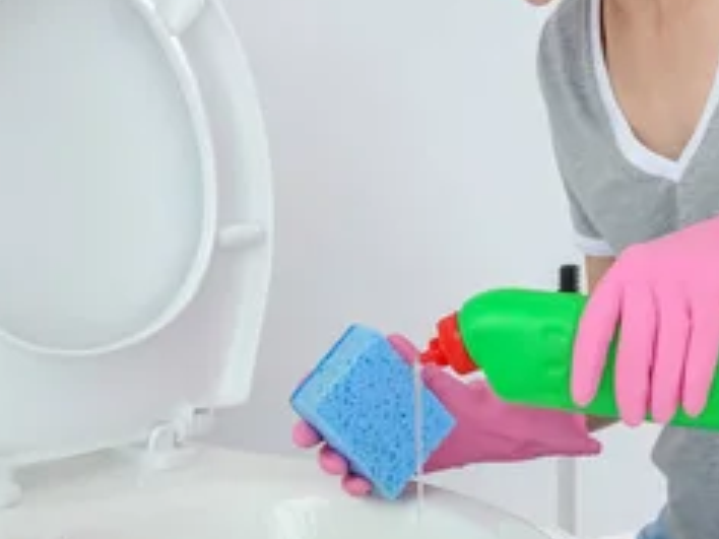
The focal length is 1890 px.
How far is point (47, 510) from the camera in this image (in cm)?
133

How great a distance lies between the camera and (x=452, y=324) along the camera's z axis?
4.34 feet

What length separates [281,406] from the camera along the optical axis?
5.89 ft

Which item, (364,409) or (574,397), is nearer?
(574,397)

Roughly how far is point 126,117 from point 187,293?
0.14m

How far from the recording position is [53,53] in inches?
55.6

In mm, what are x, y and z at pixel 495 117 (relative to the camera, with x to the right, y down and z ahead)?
(139, -157, 1941)

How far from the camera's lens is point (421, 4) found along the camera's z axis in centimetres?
186

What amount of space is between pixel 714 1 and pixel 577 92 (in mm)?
144

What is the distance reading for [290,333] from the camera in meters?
1.79

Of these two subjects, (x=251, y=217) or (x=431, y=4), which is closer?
(x=251, y=217)

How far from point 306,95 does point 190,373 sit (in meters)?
0.38

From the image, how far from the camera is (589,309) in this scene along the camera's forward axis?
0.99m

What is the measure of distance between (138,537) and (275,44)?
1.92 feet

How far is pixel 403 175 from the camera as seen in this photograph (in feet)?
6.12

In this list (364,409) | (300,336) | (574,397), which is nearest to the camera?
(574,397)

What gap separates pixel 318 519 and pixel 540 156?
2.44 feet

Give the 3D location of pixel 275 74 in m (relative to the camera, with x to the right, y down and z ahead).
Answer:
(-0.08, -0.18, 1.75)

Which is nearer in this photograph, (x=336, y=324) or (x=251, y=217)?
(x=251, y=217)

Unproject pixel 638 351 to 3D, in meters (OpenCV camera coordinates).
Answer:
(0.14, 0.04, 0.98)

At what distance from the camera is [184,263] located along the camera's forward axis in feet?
4.86

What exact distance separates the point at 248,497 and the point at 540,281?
28.7 inches

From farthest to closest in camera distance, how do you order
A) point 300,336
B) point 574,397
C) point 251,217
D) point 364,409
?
point 300,336 → point 251,217 → point 364,409 → point 574,397
